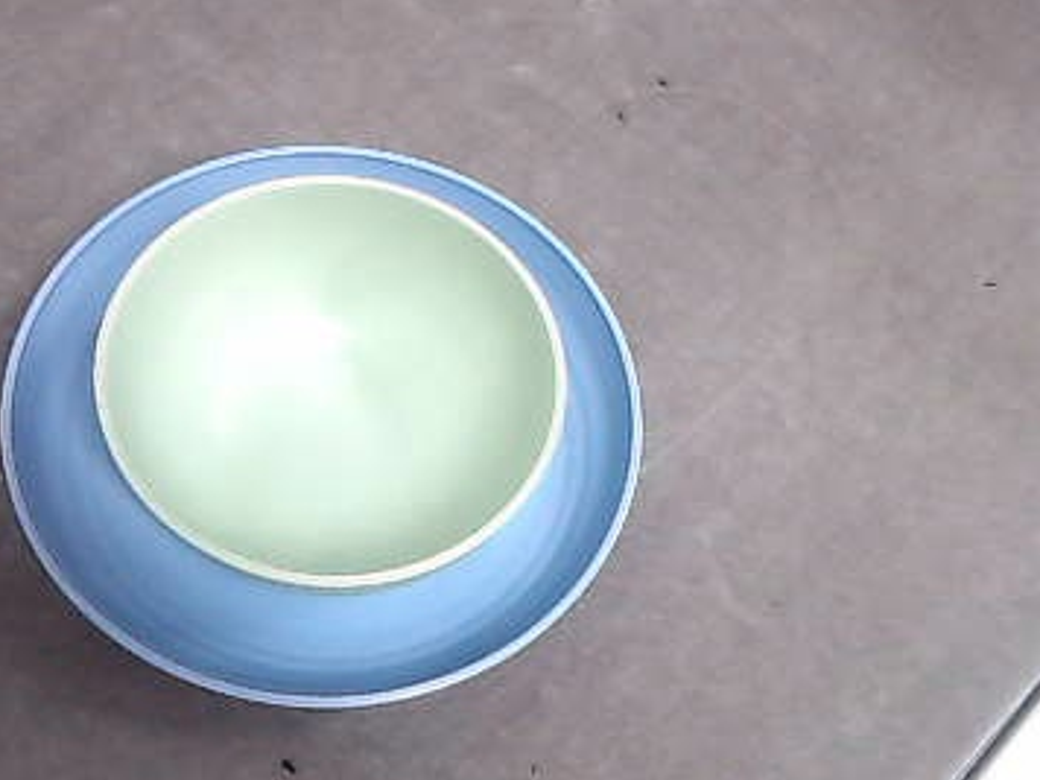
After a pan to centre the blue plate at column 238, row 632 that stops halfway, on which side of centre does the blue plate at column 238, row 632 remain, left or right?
left

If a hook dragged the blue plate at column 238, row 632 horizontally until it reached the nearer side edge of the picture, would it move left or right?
left

